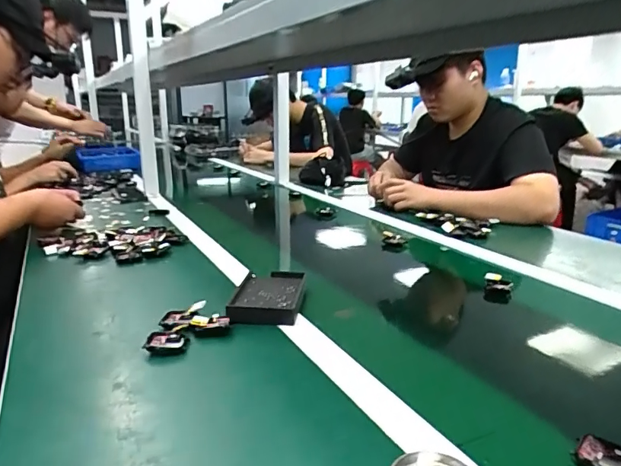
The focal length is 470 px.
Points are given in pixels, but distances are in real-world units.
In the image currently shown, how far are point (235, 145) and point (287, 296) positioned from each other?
1608 millimetres

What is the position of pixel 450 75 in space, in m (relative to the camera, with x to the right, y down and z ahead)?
(0.359, -0.404, 1.193)

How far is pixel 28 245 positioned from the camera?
0.901 m

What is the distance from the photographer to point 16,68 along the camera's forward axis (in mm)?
896

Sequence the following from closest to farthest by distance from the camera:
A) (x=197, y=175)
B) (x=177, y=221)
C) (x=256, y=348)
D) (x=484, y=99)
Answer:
(x=256, y=348) < (x=177, y=221) < (x=484, y=99) < (x=197, y=175)

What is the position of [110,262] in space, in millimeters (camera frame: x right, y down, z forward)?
(-352, 52, 822)

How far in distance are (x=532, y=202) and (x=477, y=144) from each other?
0.299 meters

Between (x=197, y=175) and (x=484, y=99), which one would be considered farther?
(x=197, y=175)

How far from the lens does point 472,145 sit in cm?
132.2

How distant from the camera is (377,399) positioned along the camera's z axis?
46.2 centimetres

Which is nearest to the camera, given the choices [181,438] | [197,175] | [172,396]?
[181,438]

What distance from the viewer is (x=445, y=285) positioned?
1.424 meters

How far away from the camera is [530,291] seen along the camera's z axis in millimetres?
782

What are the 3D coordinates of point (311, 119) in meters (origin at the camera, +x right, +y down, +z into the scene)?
(0.005, -0.490, 2.008)

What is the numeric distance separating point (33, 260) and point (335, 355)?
0.633m

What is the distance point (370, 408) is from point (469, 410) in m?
0.104

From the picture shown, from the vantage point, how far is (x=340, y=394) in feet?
1.473

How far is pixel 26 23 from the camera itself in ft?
2.863

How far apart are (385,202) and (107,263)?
70.0 cm

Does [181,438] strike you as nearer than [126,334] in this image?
Yes

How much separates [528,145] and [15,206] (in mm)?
1142

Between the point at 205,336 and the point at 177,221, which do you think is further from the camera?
the point at 177,221

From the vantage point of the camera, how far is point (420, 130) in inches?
55.81
